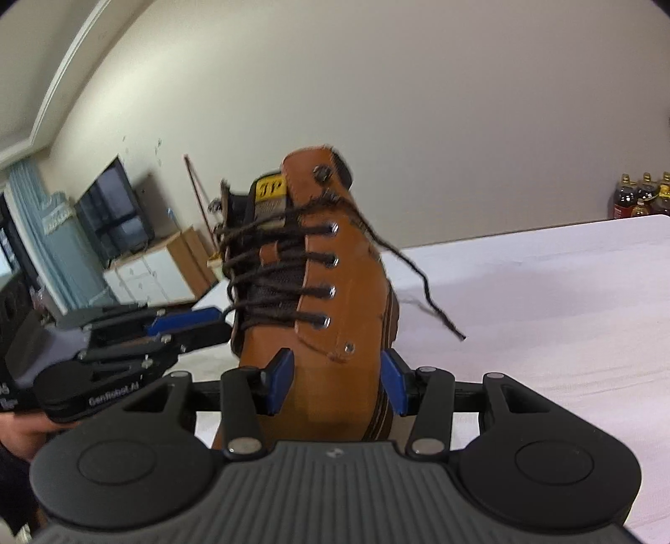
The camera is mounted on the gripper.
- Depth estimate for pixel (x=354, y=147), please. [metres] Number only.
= 1.58
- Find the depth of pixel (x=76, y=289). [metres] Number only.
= 2.69
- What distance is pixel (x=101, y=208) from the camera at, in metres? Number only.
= 2.26
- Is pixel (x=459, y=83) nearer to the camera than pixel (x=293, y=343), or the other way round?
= pixel (x=293, y=343)
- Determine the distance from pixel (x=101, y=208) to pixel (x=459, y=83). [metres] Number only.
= 3.04
